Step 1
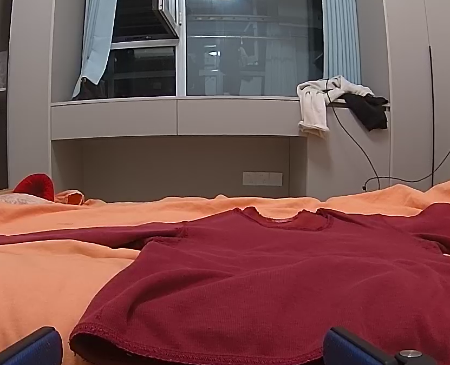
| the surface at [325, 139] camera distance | 2.07m. |
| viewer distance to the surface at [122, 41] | 2.71m. |
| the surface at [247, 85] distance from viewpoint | 2.90m. |
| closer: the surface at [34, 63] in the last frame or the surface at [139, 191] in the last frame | The surface at [34, 63] in the last frame. |
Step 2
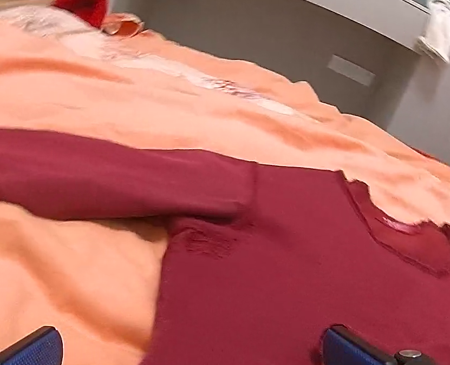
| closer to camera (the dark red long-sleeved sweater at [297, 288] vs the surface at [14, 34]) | The dark red long-sleeved sweater at [297, 288]. |
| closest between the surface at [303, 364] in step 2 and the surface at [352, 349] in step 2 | The surface at [352, 349] in step 2. |
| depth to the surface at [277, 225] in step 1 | 0.67m. |
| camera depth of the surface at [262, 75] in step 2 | 1.19m. |
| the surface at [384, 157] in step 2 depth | 0.62m. |
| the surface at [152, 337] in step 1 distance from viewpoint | 0.24m. |
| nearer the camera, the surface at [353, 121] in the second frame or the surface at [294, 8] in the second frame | The surface at [353, 121] in the second frame. |
